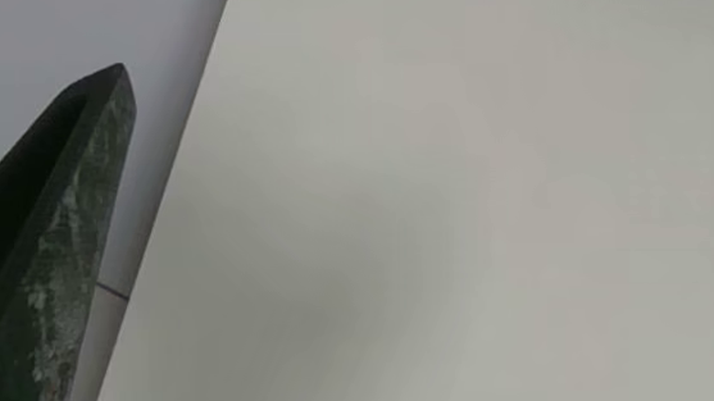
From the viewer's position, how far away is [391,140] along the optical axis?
1.297 feet

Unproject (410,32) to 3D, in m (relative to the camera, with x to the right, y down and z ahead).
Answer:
(0.028, -0.086, 0.417)

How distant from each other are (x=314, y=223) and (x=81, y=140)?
0.29 m

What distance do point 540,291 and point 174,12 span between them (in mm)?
235

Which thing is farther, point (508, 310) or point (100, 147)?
point (508, 310)

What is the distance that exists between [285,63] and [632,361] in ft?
0.73

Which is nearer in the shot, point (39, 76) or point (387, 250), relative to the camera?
point (39, 76)

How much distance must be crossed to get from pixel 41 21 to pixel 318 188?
0.14m

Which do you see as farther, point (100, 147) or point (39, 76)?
point (39, 76)

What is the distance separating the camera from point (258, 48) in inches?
17.31

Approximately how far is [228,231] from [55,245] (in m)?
0.31

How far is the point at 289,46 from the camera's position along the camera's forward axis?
17.10 inches

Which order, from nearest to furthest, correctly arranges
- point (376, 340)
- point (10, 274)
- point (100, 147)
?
1. point (10, 274)
2. point (100, 147)
3. point (376, 340)

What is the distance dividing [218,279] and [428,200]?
105 mm

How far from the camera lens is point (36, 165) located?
0.319 ft

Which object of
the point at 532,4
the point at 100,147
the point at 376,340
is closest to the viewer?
the point at 100,147

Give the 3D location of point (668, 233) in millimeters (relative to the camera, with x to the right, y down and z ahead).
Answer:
(130, 13, 343)

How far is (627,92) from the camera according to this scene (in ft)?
1.22

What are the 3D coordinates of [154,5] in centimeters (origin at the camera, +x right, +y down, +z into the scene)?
(-10.2, -9.9, 41.2)

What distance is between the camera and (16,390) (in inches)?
3.20

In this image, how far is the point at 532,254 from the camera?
35.6 centimetres

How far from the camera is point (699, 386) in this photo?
319 mm

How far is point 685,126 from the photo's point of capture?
35.7 centimetres
